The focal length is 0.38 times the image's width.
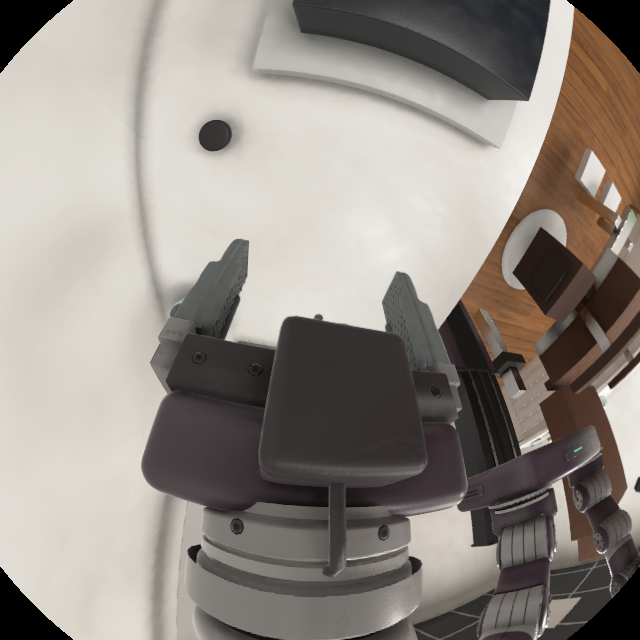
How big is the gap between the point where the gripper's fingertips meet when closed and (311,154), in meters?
0.251

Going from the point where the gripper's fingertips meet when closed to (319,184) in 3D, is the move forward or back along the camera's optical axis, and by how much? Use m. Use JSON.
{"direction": "forward", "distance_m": 0.174}

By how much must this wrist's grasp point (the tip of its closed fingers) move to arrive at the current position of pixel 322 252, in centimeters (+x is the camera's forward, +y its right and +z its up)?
(26.0, 0.4, 8.7)

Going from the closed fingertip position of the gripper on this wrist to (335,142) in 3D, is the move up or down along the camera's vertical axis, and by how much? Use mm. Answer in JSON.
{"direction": "up", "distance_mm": 221}

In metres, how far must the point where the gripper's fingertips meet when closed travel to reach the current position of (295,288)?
0.323

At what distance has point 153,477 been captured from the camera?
40 mm

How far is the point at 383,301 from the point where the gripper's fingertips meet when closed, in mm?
48

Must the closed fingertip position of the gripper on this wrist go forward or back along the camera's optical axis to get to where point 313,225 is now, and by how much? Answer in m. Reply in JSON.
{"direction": "forward", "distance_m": 0.224}

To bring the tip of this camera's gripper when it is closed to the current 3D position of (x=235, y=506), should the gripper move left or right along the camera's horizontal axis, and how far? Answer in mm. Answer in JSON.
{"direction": "left", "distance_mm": 20}

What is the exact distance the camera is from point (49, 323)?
0.566 feet

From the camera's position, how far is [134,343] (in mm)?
404

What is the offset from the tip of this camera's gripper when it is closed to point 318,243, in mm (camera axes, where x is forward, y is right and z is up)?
(248, -3, 100)

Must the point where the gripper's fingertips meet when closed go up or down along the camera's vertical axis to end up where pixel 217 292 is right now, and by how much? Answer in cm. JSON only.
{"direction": "down", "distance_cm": 1.9}

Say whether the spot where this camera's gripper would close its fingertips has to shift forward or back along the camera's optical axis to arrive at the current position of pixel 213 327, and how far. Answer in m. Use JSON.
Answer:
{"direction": "back", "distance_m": 0.055}

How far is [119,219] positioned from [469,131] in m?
0.560

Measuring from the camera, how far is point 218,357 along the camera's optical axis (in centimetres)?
6.8

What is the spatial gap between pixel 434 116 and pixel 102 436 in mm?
760

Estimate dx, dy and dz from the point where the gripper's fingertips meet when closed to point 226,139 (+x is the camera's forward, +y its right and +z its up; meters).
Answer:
(0.092, -0.126, 0.212)

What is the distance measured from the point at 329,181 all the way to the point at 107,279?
39.4cm

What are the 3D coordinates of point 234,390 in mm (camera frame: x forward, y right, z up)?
(62, -23, -19)
